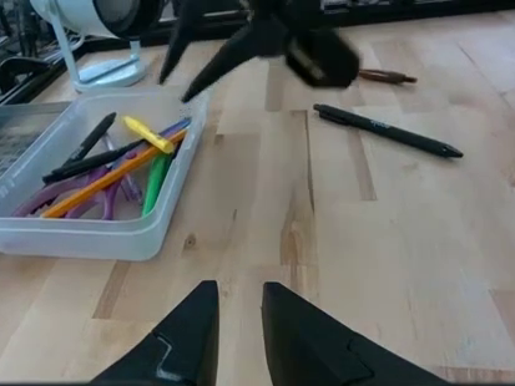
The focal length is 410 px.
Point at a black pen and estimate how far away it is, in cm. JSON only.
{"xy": [337, 116], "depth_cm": 37.5}
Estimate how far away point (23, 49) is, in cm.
313.9
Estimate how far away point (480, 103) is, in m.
0.37
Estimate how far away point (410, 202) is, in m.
0.28
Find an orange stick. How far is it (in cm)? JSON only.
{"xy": [87, 192], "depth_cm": 29.3}
